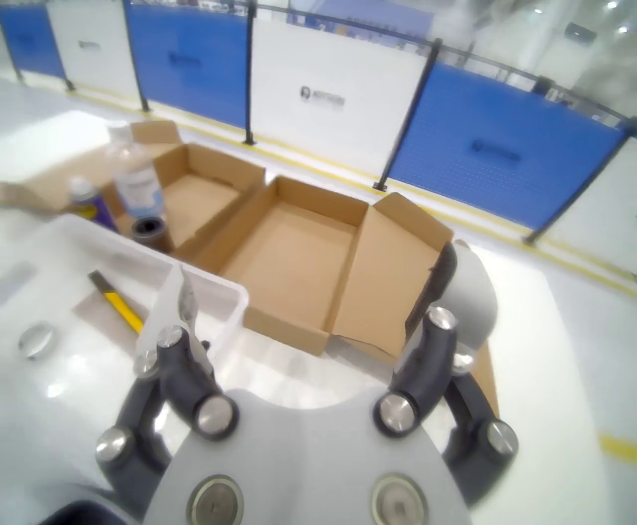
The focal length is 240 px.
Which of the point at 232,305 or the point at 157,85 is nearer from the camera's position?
the point at 232,305

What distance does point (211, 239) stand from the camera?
0.387 meters

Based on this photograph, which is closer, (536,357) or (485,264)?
(536,357)

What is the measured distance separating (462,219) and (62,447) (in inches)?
105.35

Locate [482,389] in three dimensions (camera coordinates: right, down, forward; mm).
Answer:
(251, 198, 335)

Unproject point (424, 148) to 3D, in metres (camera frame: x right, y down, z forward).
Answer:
(0.979, -0.921, 2.030)

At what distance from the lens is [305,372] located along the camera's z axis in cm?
32.3

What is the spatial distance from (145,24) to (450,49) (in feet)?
9.380

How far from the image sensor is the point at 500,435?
6.1cm

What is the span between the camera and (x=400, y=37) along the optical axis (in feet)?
5.405

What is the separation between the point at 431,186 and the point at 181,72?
2.823 metres

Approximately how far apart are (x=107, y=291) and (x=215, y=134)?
9.006ft

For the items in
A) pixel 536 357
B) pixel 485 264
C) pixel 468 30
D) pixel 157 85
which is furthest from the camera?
pixel 157 85

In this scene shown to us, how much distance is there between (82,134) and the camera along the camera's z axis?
645 millimetres

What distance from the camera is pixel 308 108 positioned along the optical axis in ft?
7.193

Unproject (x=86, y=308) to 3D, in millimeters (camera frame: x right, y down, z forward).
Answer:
(-322, 78, 330)

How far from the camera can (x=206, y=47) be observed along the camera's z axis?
217.1 cm

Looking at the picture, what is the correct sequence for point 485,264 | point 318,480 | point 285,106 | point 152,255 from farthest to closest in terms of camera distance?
point 285,106
point 485,264
point 152,255
point 318,480

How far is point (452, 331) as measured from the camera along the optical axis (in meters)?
0.075

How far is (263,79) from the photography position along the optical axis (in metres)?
2.171

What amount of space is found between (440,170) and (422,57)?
892mm

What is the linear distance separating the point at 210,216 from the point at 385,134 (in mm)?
2069

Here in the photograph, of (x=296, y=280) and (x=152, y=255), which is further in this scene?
(x=296, y=280)
